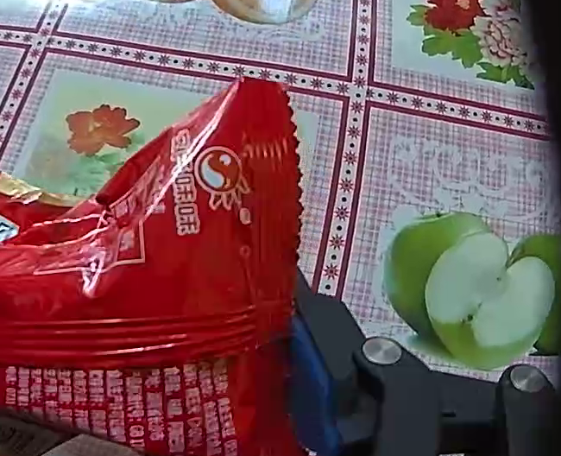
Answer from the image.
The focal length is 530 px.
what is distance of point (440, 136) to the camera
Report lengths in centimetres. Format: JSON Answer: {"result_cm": 18.0}
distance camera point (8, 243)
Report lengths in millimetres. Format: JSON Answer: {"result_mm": 93}
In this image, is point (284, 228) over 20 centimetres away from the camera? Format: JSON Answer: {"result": false}
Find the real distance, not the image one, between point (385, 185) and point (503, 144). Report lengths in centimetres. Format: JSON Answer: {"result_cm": 5.0}
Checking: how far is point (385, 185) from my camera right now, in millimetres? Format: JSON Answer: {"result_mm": 174}
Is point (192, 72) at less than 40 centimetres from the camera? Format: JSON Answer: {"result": true}
